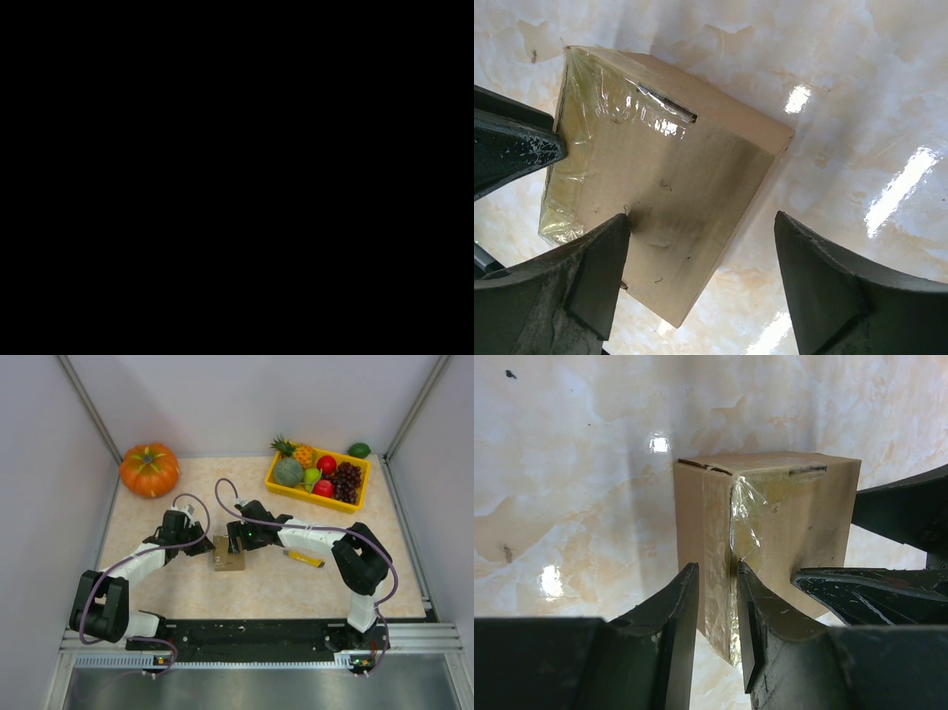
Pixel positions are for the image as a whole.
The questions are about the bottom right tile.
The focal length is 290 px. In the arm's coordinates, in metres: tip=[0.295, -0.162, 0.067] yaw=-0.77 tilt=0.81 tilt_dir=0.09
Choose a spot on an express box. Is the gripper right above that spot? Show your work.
Express box: pixel (793, 517)
Spot straight below the gripper: (713, 568)
Error right in the picture ≈ 0.046 m
Error up in the picture ≈ 0.023 m
Picture right, in the arm's axes = (cos(yaw), sin(yaw)) = (cos(-0.77), sin(-0.77)) = (0.718, -0.696)
Picture up, in the arm's axes = (-sin(yaw), cos(yaw)) = (0.696, 0.718)
Move = error right × picture right + error up × picture up = 0.046 × (0.718, -0.696) + 0.023 × (0.696, 0.718) = (0.049, -0.016) m
New position = tip + move = (0.295, -0.162) + (0.049, -0.016) = (0.344, -0.178) m
Distance to move = √(0.049² + (-0.016)²) = 0.052 m
Lined up (within 0.02 m)? 0.052 ≥ 0.02, so no
